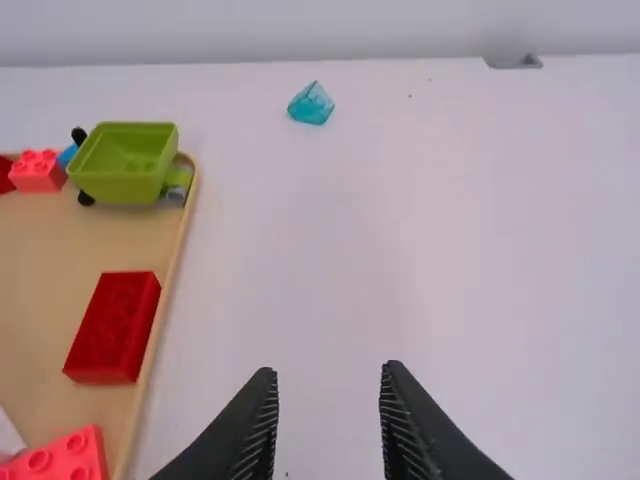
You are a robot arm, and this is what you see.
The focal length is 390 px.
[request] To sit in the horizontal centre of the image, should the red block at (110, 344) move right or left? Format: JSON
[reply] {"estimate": "right"}
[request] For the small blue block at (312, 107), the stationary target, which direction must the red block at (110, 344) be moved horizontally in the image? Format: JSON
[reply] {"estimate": "right"}
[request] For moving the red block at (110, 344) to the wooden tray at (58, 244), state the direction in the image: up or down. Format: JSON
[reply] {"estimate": "up"}
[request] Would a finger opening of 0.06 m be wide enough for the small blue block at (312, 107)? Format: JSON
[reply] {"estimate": true}
